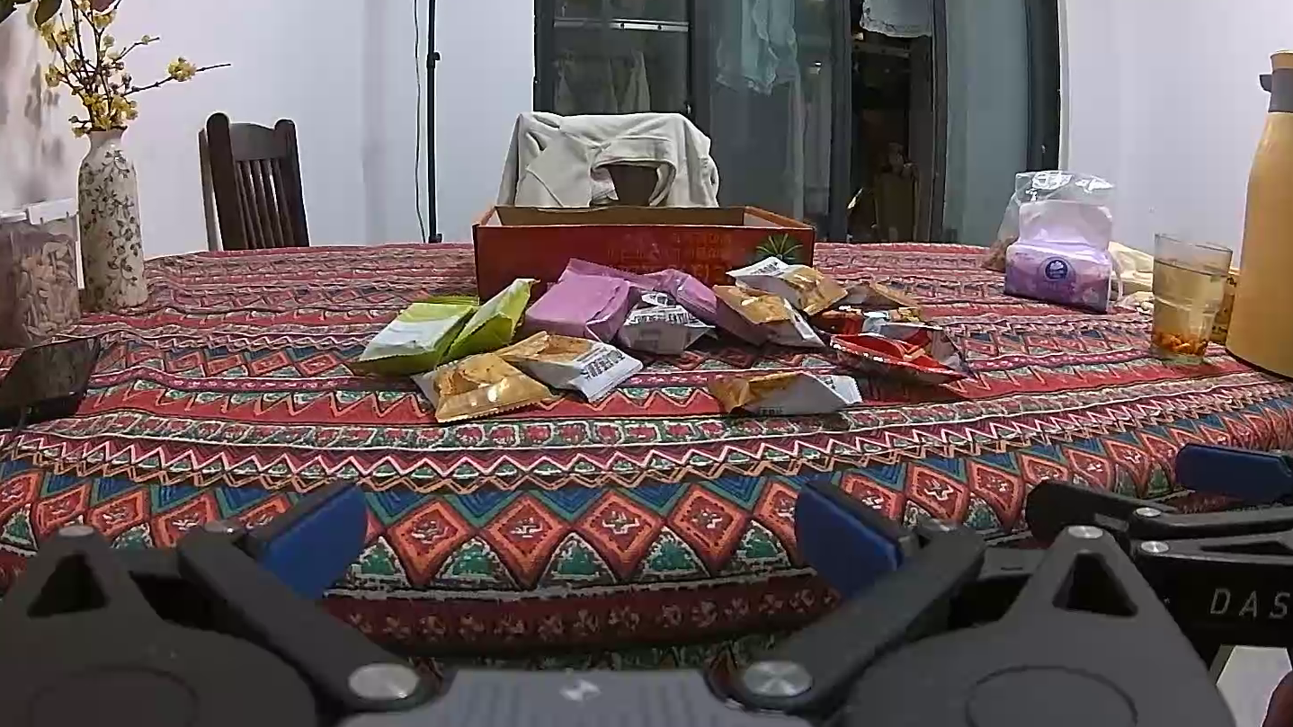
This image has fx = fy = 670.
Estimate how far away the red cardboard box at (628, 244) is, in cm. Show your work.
Actual size ~ 32.6 cm
Edges: (475, 252), (815, 235)
Size in pixels = sqrt((815 - 475)**2 + (252 - 235)**2) = 340 px
Depth = focal length * actual size / size in pixels = 670 * 32.6 / 340 = 64.2 cm
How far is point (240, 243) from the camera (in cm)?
106.1
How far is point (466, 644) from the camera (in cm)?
22.4
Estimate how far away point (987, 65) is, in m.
2.337
